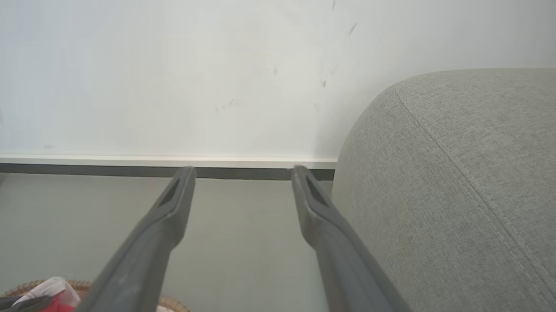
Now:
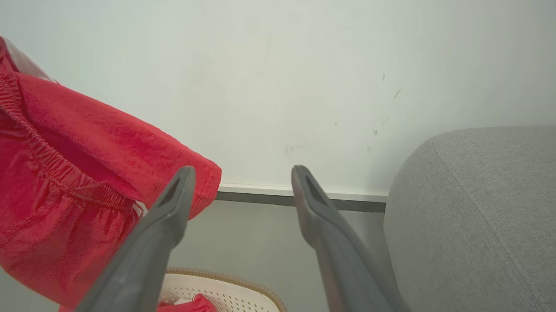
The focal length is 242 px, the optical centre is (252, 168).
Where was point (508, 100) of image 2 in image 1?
[478, 41]
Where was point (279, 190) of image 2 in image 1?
[214, 161]
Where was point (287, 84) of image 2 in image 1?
[206, 13]
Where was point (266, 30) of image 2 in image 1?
out of view
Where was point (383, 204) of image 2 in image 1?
[332, 171]
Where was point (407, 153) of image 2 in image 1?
[360, 110]
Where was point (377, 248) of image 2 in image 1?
hidden
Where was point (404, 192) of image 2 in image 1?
[357, 157]
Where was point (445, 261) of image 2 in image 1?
[417, 261]
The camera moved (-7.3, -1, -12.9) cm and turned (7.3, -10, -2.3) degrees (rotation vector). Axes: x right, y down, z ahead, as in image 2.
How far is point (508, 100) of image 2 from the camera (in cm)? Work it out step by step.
Match in image 1: (478, 41)
Lens distortion: too large to triangulate
Estimated depth ≈ 45.0 cm
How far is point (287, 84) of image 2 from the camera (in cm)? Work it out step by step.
Match in image 1: (206, 13)
Lens distortion: small
With the camera's turn undone = (206, 13) rotated by (-7.3, 10, 2.3) degrees = (256, 55)
Parallax in x = 256 - 287 = -31 px
Pixels from centre = 256 - 252 = 4 px
Depth = (focal length · move right - pixels from centre · move ahead) / parallax = (242 · (-7.3) - 4 · (-12.9)) / (-31) = (-1766.6 - (-51.6)) / (-31) = -1715 / (-31) = 55.3 cm
